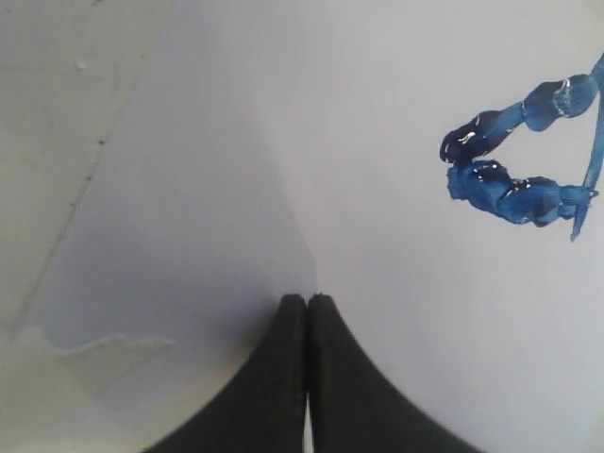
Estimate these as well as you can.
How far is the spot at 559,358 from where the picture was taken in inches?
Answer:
8.8 inches
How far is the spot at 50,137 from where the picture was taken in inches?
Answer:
3.5 inches
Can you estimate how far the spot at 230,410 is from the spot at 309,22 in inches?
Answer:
3.5 inches
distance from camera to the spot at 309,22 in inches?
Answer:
4.6 inches
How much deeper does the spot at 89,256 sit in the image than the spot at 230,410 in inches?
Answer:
1.1 inches
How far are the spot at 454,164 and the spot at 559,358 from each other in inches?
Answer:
5.2 inches
